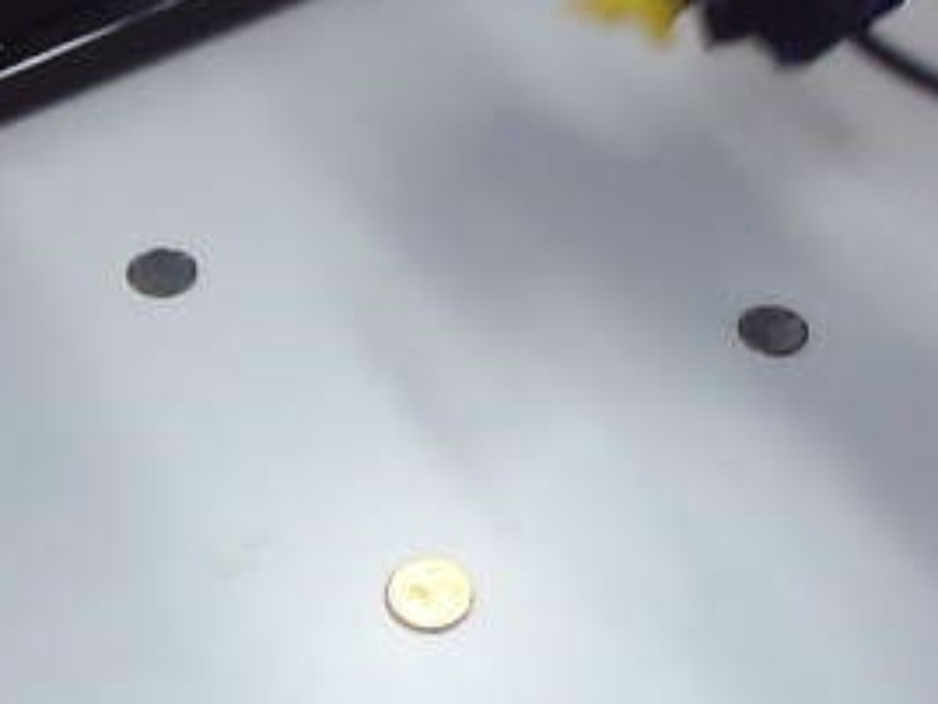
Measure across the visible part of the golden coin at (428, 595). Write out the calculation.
True size ≈ 2.0 cm
Endpoints: (386, 595), (474, 595)
Apparent size = 474 − 386 = 88 px
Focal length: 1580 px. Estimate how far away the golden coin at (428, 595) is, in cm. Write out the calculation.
Distance from the camera = focal length × true size ÷ apparent size = 1580 × 2.0 ÷ 88 = 35.9 cm
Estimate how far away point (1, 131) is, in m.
0.460
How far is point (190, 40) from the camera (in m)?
0.487
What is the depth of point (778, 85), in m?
0.483
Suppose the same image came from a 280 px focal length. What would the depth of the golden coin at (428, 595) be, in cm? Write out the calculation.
Distance from the camera = focal length × true size ÷ apparent size = 280 × 2.0 ÷ 88 = 6.4 cm
